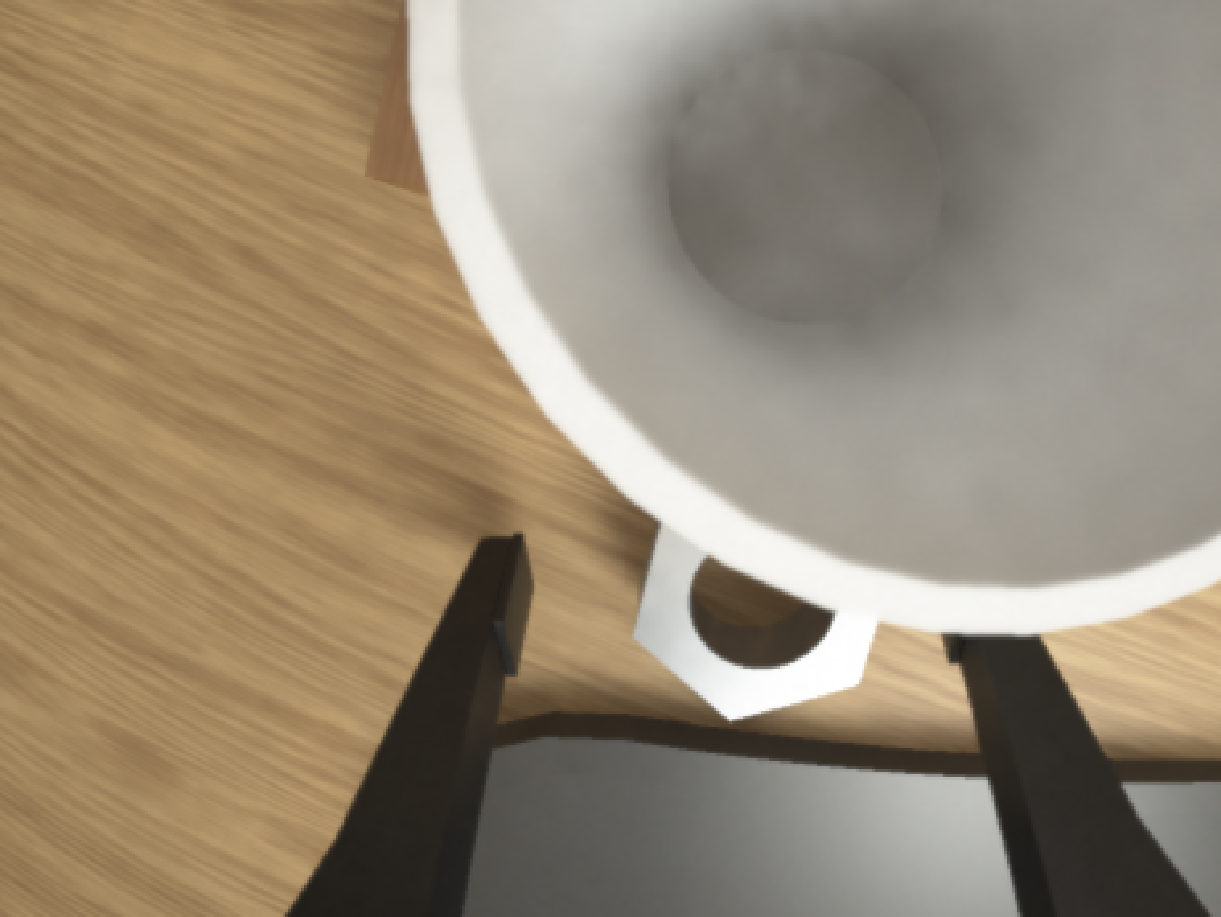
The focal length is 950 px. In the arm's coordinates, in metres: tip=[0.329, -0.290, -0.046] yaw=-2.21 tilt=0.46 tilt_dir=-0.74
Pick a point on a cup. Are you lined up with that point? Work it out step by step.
Cup: pixel (950, 133)
Where the gripper would land: (726, 539)
Offset right in the picture ~ 0.039 m
Offset up in the picture ~ 0.071 m
Picture right, in the arm's axes = (cos(yaw), sin(yaw)) = (cos(-2.21), sin(-2.21)) = (-0.597, -0.803)
Picture up, in the arm's axes = (-sin(yaw), cos(yaw)) = (0.803, -0.597)
Move = offset right * picture right + offset up * picture up = 0.039 * (-0.597, -0.803) + 0.071 * (0.803, -0.597) = (0.034, -0.074) m
New position = tip + move = (0.329, -0.290) + (0.034, -0.074) = (0.363, -0.364) m
Length of the move = sqrt(0.034**2 + (-0.074)**2) = 0.081 m
Lined up (within 0.02 m)? 0.081 >= 0.02, so no
